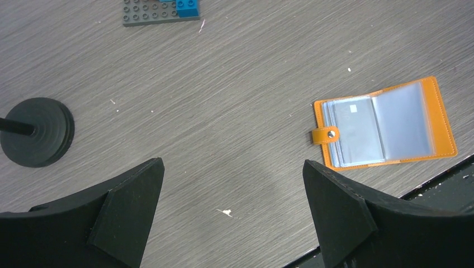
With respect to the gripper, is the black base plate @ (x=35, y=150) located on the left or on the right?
For the black base plate @ (x=35, y=150), it's left.

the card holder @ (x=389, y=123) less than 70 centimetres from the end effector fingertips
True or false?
True

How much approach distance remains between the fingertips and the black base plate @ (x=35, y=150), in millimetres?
About 130 millimetres, forward only.

